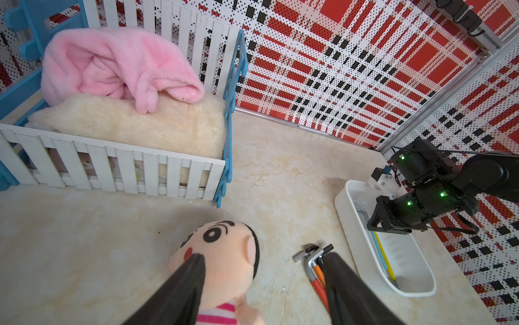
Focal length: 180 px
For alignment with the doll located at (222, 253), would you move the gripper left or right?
left
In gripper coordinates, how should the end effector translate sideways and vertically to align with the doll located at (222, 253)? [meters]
0.045 left, then 0.092 down
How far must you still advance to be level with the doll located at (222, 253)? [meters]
0.077
